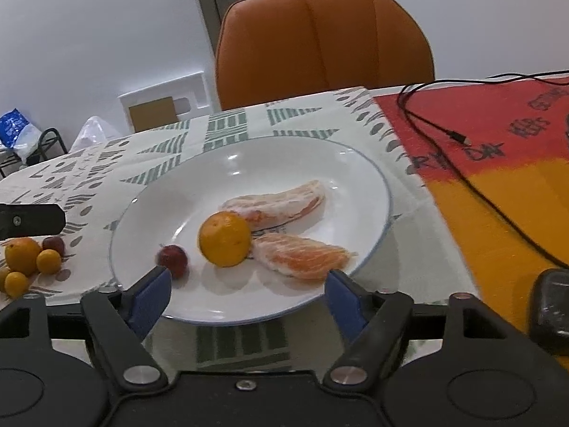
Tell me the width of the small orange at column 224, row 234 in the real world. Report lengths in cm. 3.8
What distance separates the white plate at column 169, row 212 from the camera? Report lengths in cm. 30.5
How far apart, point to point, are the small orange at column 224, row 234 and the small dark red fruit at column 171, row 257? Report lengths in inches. 1.7
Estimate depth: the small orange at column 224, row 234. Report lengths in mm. 238
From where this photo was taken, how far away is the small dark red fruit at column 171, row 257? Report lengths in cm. 24.5
